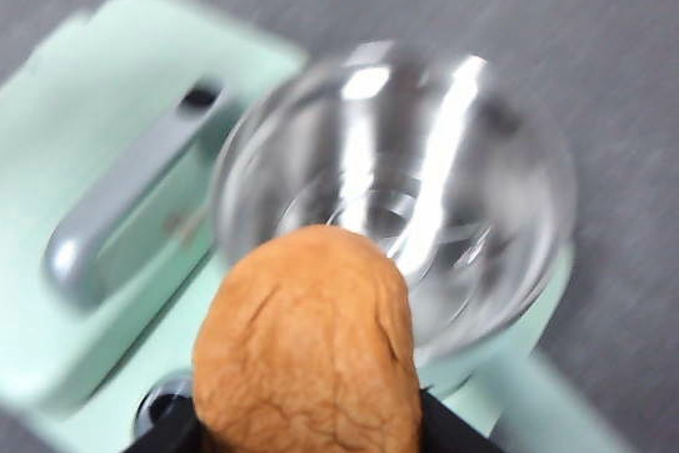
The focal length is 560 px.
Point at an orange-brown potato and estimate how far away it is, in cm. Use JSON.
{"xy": [308, 403], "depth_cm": 10.4}
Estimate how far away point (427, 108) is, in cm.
27.9
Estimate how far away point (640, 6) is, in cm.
48.7
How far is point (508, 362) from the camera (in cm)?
23.3
